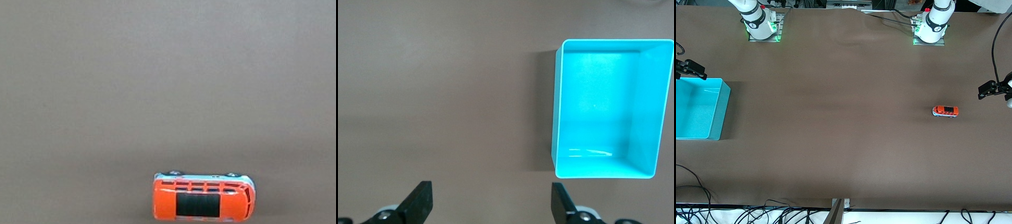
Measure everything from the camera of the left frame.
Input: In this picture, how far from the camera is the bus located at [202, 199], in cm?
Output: 48.1 cm
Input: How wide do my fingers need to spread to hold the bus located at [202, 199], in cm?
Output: 5.3 cm
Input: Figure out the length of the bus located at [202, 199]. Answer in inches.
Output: 4.6 in
